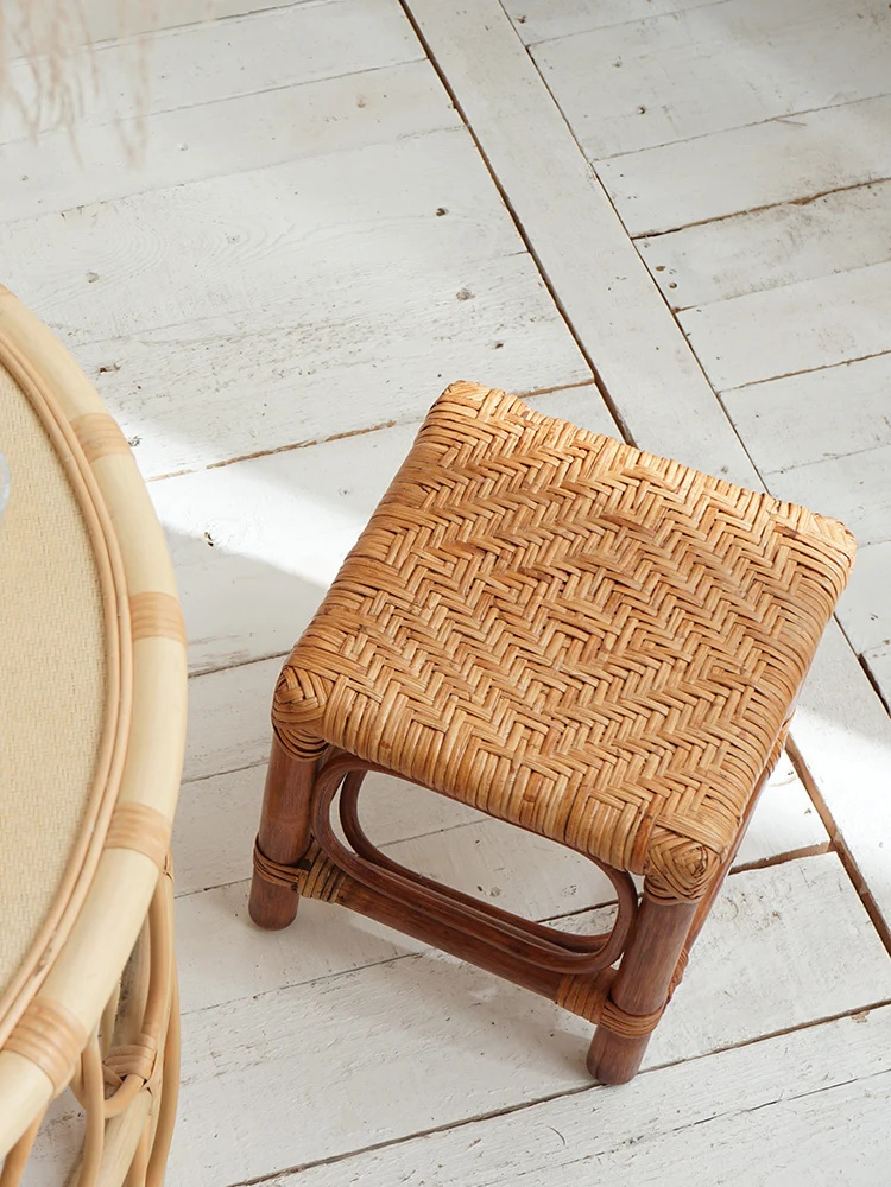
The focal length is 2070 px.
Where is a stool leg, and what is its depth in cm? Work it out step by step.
Position in the image: (282, 835)
Edges: (270, 930), (291, 756)
Size in pixels = √((291 - 270)² + (930 - 756)²) = 175 px
Real size ≈ 13.0 cm
Distance = focal length × real size / size in pixels = 2070 × 13.0 / 175 = 153.8 cm
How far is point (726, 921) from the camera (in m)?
1.714
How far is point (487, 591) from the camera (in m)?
1.463
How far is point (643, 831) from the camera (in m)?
1.376
